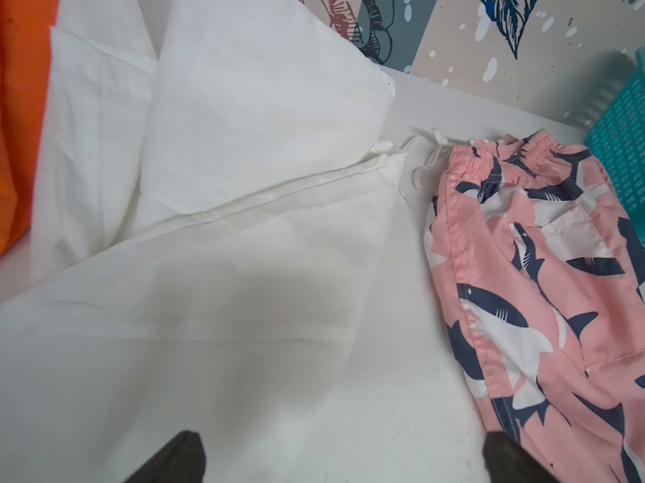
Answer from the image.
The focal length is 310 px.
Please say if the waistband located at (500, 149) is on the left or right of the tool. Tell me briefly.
I'd say right.
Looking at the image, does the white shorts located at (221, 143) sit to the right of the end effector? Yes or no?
no
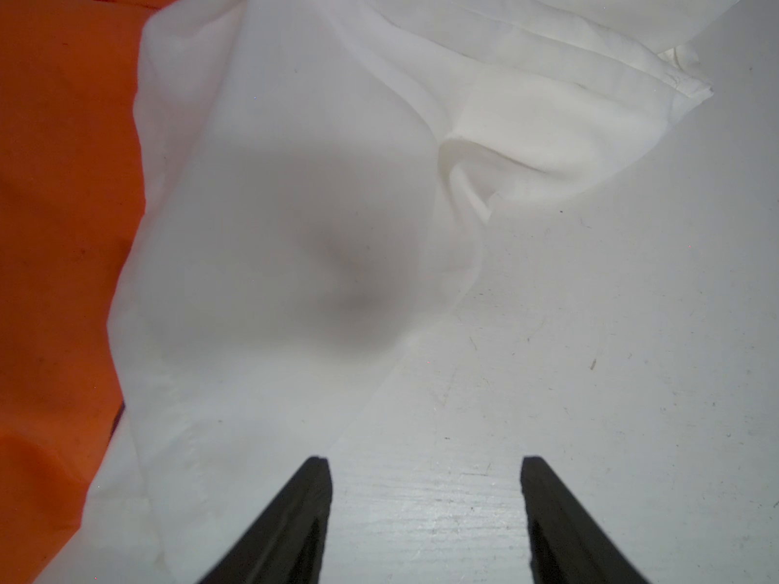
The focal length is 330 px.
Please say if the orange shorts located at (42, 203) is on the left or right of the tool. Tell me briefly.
I'd say left.
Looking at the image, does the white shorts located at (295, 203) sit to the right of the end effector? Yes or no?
no
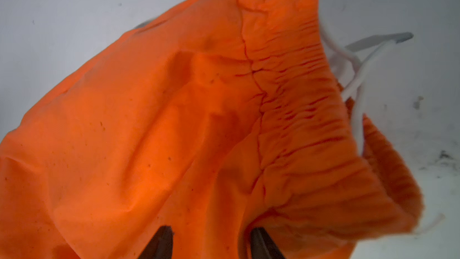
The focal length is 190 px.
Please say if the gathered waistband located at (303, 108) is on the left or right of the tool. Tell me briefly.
I'd say right.
